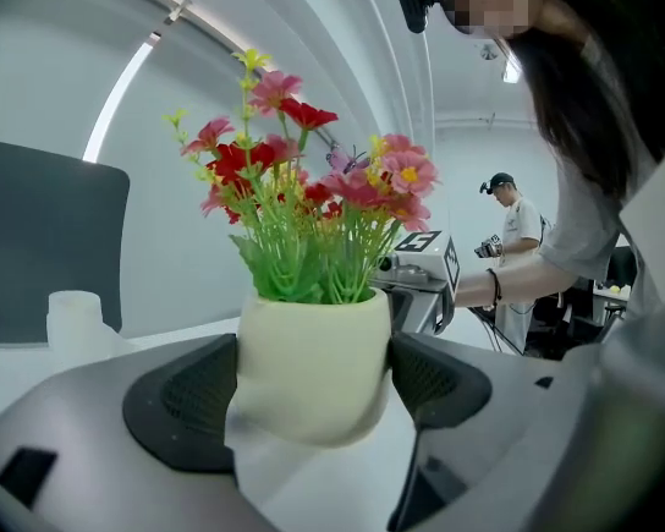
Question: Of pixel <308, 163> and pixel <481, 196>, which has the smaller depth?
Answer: Pixel <308, 163>

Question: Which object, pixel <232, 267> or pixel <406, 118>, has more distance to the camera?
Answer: Pixel <406, 118>

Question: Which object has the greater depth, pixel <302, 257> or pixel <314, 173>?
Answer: Pixel <314, 173>

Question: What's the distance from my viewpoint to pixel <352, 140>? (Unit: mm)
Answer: Around 1168 mm

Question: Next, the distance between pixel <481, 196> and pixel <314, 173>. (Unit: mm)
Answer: Around 2189 mm

